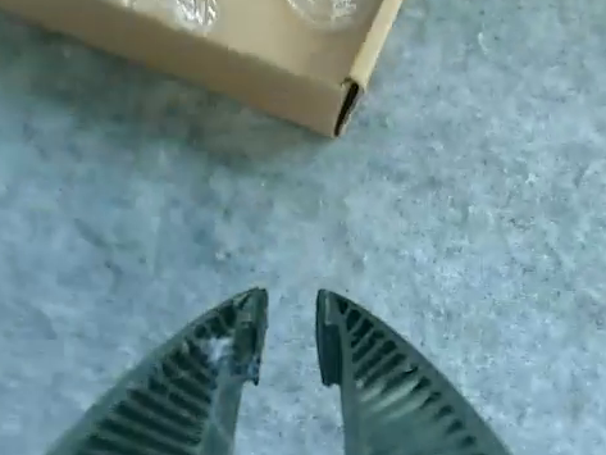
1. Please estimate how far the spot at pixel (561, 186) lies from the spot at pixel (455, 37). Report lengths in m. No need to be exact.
0.07 m
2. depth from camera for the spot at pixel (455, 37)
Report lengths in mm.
225 mm
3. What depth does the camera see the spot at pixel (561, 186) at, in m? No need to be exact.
0.21 m
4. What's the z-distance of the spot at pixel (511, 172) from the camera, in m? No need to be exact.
0.21 m
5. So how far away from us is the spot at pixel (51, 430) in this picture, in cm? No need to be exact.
17 cm
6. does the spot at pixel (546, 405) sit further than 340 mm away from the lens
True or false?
false
